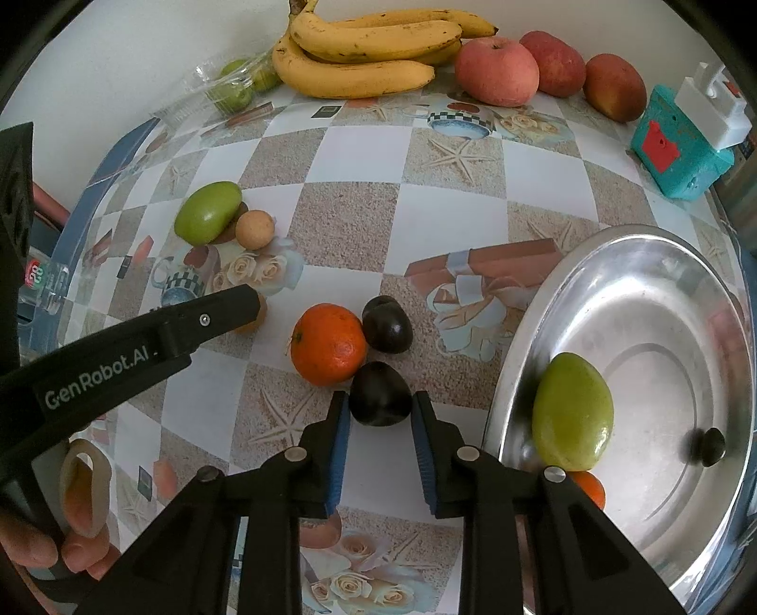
To nest the dark purple plum onto the green mango, which horizontal direction must the dark purple plum move as the camera sees it: right or left?
(A) right
(B) left

(A) right

Moving the center of a region of interest from the green mango over to the dark purple plum, is the horizontal move to the right or left?
(A) left
(B) right

(A) left

